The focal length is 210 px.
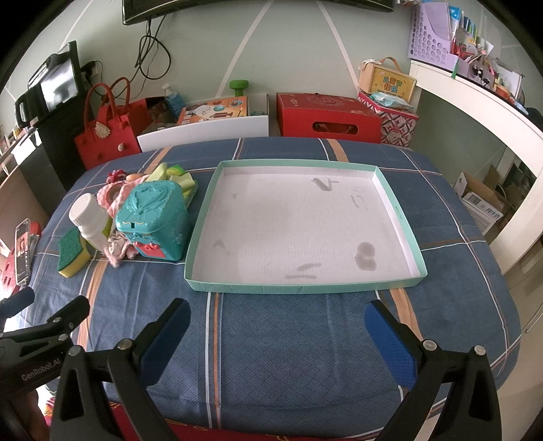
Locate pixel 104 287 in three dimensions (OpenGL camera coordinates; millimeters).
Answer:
(-258, -73, -231)

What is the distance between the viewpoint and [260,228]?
0.29m

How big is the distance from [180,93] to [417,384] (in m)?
0.99

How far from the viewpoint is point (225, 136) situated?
529 millimetres

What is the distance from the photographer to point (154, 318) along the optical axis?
0.21 metres

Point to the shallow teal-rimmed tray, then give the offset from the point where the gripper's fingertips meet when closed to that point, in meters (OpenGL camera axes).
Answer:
(305, 287), offset (0.032, -0.017, -0.092)

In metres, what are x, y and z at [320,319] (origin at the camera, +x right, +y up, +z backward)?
(0.050, -0.089, -0.215)

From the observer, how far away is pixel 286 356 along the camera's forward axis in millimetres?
191

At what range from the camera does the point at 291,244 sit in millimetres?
276

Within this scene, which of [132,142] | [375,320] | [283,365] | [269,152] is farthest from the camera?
[132,142]

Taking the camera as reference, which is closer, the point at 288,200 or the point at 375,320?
the point at 375,320

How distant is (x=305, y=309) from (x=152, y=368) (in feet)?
0.61

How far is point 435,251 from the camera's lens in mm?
263

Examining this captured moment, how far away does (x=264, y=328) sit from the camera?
21.0cm

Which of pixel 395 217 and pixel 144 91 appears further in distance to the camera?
pixel 144 91

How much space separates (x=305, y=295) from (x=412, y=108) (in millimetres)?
796

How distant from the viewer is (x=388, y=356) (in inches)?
2.86

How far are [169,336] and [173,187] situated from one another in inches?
8.12
